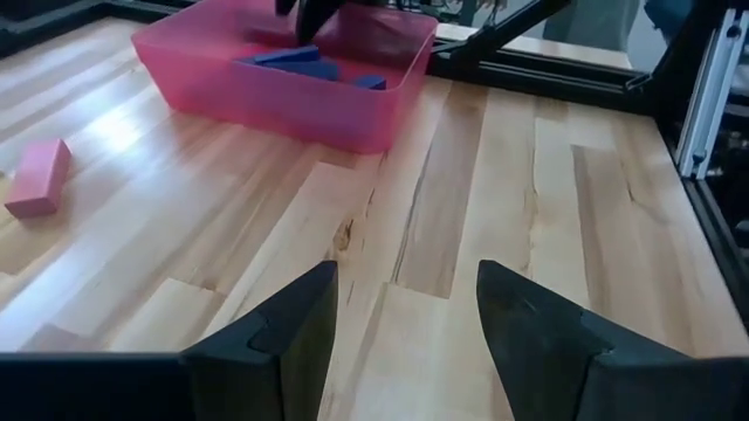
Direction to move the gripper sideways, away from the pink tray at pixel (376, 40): right.
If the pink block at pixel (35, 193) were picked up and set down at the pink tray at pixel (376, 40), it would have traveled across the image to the right.
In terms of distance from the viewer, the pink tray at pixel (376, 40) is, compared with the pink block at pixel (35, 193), farther.
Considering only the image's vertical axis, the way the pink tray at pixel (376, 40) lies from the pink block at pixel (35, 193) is up.
